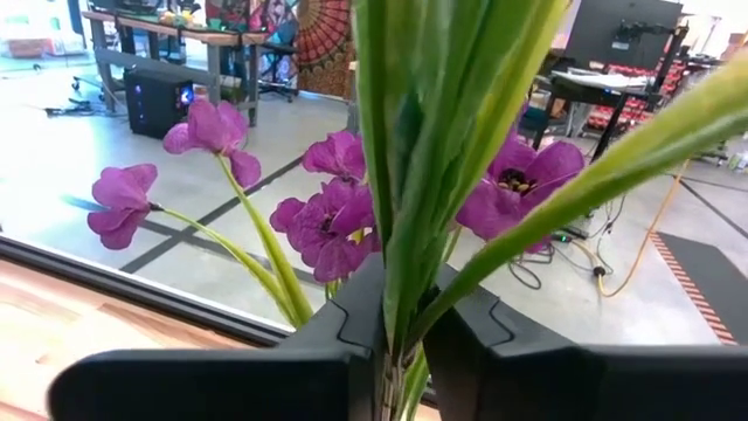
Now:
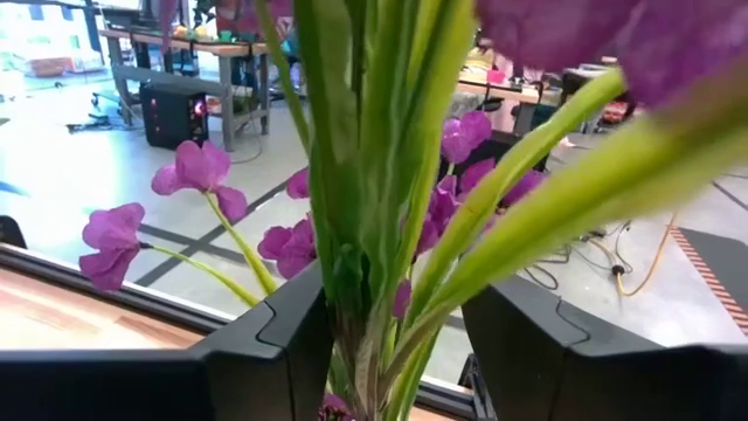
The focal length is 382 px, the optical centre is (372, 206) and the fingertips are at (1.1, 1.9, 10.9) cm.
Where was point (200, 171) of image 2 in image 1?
[214, 131]
